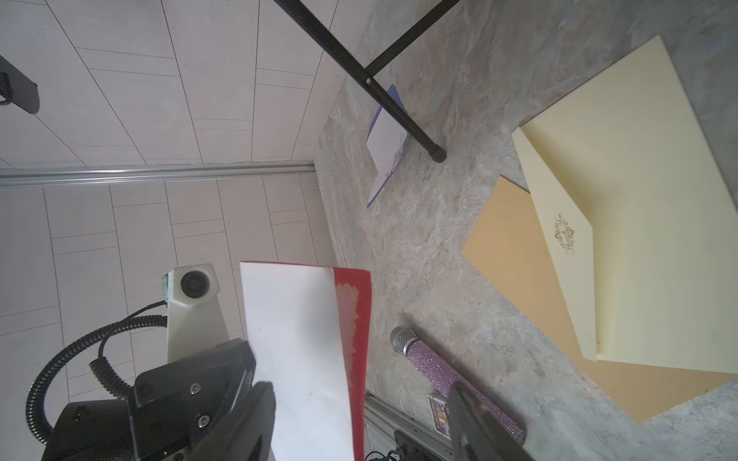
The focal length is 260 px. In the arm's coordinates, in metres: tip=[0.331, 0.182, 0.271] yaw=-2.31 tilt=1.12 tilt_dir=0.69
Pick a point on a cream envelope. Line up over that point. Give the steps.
Cream envelope: at (636, 208)
Spot straight below the gripper: (656, 265)
Gap right in the image ≈ -0.021 m
Gap up in the image ≈ 0.038 m
Image right, in the arm's axes = (cos(yaw), sin(yaw)) = (cos(-2.31), sin(-2.31)) = (-0.674, -0.739)
Image up, in the arm's axes = (-sin(yaw), cos(yaw)) = (0.739, -0.674)
Move = gap right × image right + gap up × image up = -0.021 × (-0.674, -0.739) + 0.038 × (0.739, -0.674) = (0.042, -0.010) m
New position = tip + move = (0.331, 0.182) + (0.042, -0.010) = (0.373, 0.172) m
Length of the move = √(0.042² + (-0.010)²) = 0.043 m
Already lined up (within 0.02 m)? 0.043 ≥ 0.02, so no
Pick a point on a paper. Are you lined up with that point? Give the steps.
Paper: at (506, 248)
Spot straight below the gripper: (656, 265)
Gap right in the image ≈ -0.119 m
Gap up in the image ≈ -0.026 m (measured parallel to the ground, though from here the point appears above the landing spot)
Image right, in the arm's axes = (cos(yaw), sin(yaw)) = (cos(-2.31), sin(-2.31)) = (-0.674, -0.739)
Image up, in the arm's axes = (-sin(yaw), cos(yaw)) = (0.739, -0.674)
Move = gap right × image right + gap up × image up = -0.119 × (-0.674, -0.739) + (-0.026) × (0.739, -0.674) = (0.061, 0.105) m
New position = tip + move = (0.331, 0.182) + (0.061, 0.105) = (0.392, 0.287) m
Length of the move = √(0.061² + 0.105²) = 0.121 m
Lined up (within 0.02 m)? 0.121 ≥ 0.02, so no
